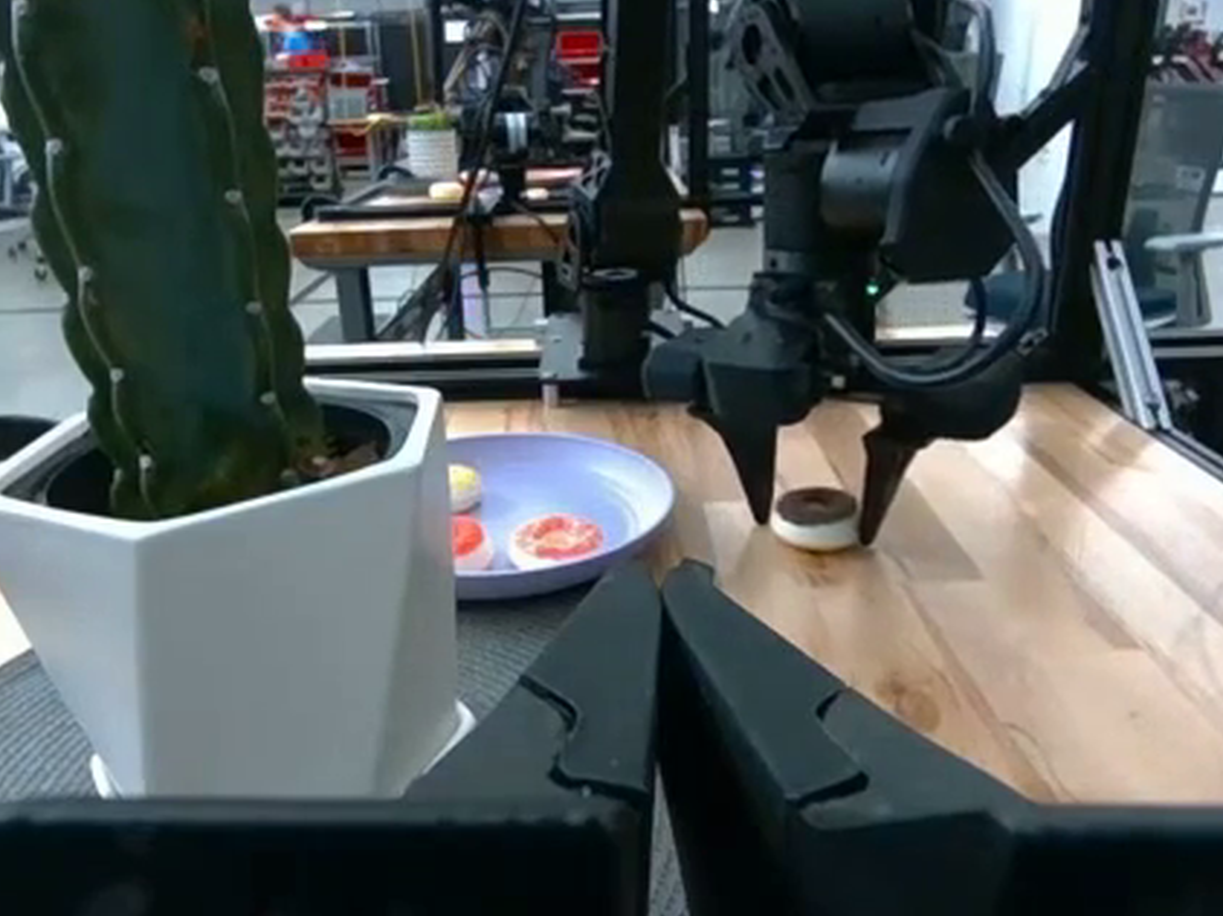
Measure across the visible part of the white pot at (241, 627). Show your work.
Real size: about 12.5 cm
Edges: (14, 610), (450, 582)
Size in the image = sqrt((450 - 14)^2 + (610 - 582)^2) = 437 px
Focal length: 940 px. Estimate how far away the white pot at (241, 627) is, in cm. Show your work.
Distance = focal length * real size / size in the image = 940 * 12.5 / 437 = 26.9 cm
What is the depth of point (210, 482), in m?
0.275
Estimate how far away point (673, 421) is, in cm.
68.5
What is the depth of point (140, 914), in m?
0.035
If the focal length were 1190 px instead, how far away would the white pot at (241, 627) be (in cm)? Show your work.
Distance = focal length * real size / size in the image = 1190 * 12.5 / 437 = 34.0 cm
